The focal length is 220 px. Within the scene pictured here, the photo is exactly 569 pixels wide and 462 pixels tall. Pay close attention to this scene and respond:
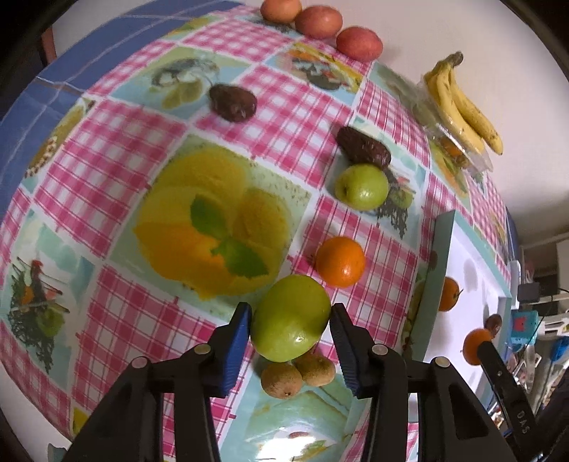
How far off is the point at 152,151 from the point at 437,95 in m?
0.351

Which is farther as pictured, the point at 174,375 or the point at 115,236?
the point at 115,236

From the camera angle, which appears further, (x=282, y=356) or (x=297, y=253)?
(x=297, y=253)

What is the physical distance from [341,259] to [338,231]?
0.137 feet

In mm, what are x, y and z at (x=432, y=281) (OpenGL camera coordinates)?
(142, -31, -179)

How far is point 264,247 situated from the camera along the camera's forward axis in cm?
15.0

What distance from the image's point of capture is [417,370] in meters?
0.064

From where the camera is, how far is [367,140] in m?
0.168

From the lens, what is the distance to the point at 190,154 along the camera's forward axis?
0.143m

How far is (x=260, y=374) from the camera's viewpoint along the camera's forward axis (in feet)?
0.431

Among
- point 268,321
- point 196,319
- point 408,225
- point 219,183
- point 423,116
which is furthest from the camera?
point 423,116

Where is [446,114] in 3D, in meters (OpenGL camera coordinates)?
(0.224, 0.192, -0.203)

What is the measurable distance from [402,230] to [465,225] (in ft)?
0.350

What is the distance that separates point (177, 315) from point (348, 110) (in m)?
0.253

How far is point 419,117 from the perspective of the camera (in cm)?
24.8

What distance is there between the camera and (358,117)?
20.3 cm

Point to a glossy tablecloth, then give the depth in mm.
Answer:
[117, 171], 122 mm

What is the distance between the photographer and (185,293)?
127 millimetres

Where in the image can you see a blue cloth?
[43,96]
